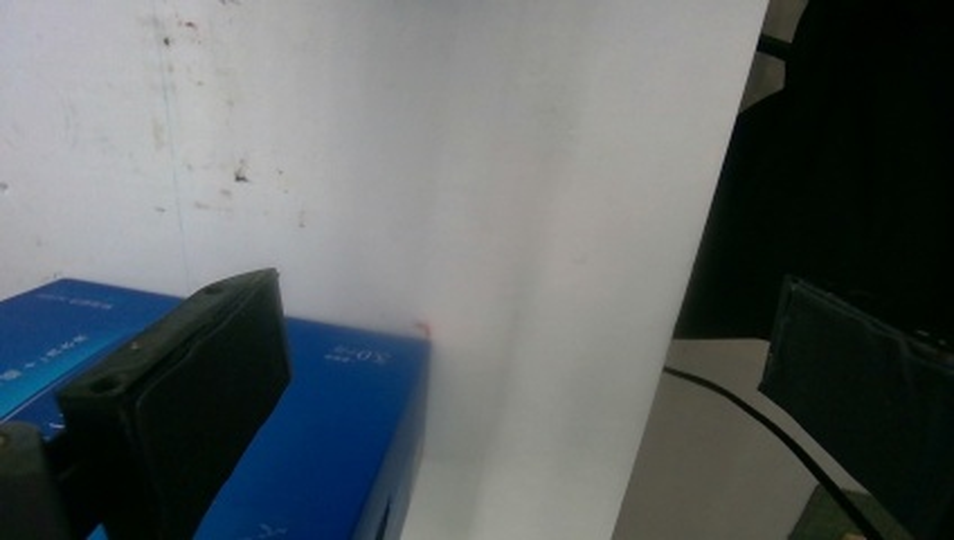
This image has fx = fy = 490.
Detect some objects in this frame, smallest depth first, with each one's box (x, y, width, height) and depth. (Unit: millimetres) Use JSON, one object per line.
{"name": "blue box", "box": [0, 279, 430, 261], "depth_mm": 206}
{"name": "black cloth", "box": [675, 0, 279, 340], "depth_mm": 347}
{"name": "black cable", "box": [756, 34, 36, 27], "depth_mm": 676}

